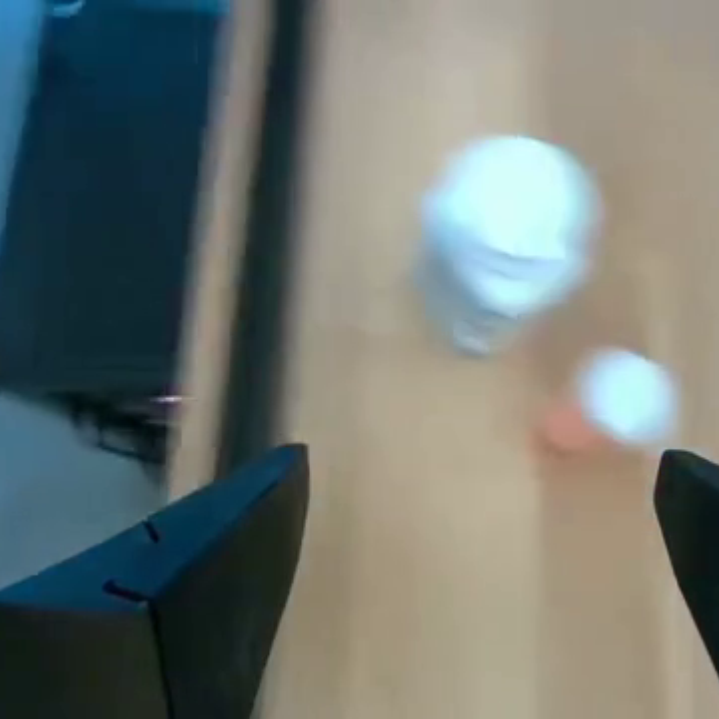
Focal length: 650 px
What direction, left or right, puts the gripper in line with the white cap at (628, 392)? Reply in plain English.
From what I can see, right.

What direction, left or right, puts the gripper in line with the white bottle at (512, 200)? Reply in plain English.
From what I can see, right.

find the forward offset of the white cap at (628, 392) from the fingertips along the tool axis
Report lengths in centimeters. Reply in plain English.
Approx. 8.5 centimetres.

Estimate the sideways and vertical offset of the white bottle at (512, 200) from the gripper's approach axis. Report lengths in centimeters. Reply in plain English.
The gripper should go 1.4 centimetres right and 3.7 centimetres up.

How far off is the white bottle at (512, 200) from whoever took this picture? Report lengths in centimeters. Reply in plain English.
18.4 centimetres, roughly.

